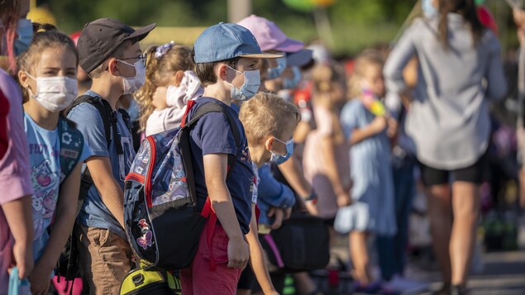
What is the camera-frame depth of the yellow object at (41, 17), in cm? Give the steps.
Edges: (26, 16), (55, 20)
Actual span parallel to the image plane ≈ 26.8 cm
Span in the image = sqrt((55 - 26)^2 + (20 - 16)^2) = 29 px
Focal length ≈ 2070 px
Distance = focal length * actual span / span in the image = 2070 * 26.8 / 29 = 1913.0 cm
